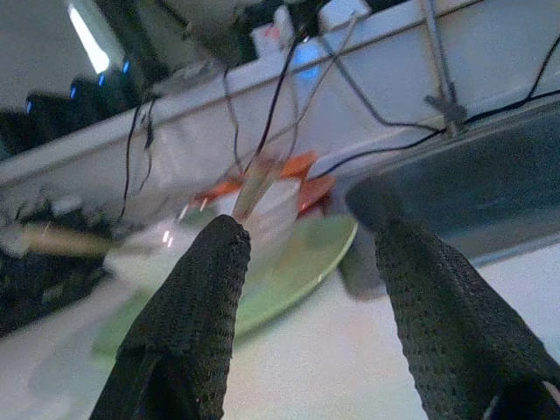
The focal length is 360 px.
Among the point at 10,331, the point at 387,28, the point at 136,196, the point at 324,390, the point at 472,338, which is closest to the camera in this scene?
the point at 472,338

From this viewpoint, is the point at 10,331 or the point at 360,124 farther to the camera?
the point at 360,124

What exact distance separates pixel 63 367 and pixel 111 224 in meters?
0.46

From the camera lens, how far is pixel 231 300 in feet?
0.26

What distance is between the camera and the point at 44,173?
2.281ft

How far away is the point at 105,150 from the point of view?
0.67 m

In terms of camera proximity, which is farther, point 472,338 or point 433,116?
point 433,116

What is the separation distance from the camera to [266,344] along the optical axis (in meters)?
0.20

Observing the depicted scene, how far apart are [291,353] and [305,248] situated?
11.0cm

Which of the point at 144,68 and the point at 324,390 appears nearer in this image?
the point at 324,390

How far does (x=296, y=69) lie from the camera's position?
0.61 meters

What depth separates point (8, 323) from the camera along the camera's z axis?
411 millimetres

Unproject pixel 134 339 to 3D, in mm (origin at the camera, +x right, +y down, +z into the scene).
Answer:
(-26, 22, 60)

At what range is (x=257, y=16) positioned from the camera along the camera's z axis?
2.102 feet

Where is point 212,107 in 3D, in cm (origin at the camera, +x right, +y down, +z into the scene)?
(-13.0, -18.7, 63.9)

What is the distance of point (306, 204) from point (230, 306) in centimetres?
39.5

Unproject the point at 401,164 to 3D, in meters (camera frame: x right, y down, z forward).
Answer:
(0.189, -0.072, 0.565)

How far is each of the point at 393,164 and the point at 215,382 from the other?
550mm

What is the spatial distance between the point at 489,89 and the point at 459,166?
7.12 inches

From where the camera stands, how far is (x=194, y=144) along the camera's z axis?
65.8 cm

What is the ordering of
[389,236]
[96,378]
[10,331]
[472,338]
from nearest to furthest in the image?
[472,338] → [389,236] → [96,378] → [10,331]

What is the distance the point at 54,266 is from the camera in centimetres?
45.7

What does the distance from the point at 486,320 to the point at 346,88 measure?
611 millimetres
